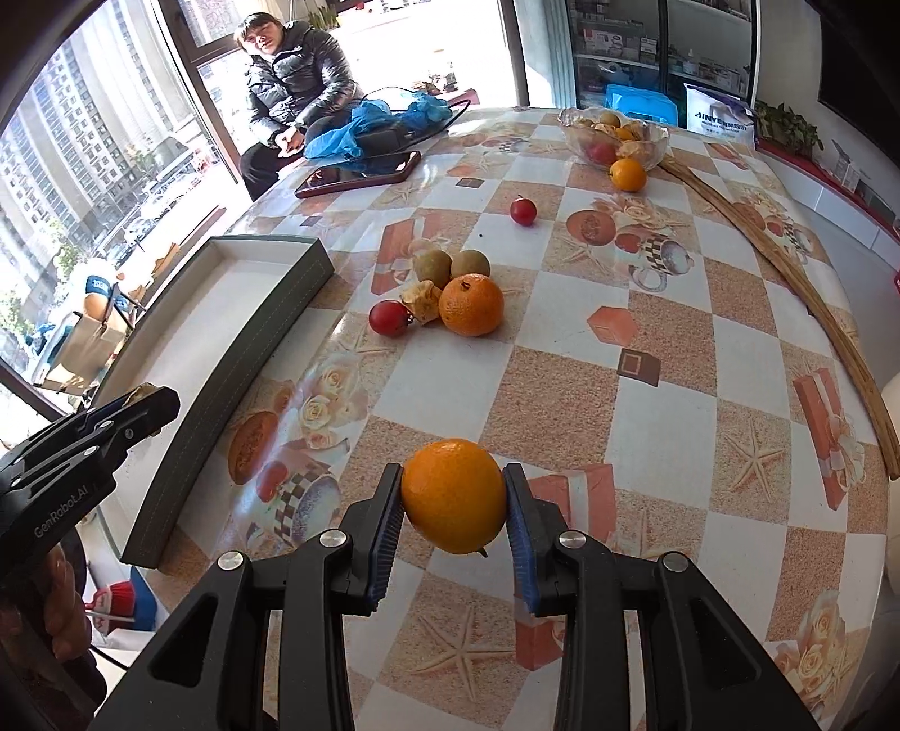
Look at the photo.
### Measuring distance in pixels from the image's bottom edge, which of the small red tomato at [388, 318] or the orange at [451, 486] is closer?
the orange

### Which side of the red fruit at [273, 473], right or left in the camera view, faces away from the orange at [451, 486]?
left

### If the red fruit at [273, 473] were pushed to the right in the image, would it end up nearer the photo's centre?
yes

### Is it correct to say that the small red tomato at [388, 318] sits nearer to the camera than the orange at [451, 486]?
no

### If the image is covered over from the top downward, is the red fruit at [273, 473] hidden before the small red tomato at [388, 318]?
no

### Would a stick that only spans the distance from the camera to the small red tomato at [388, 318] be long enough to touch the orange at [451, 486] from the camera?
yes

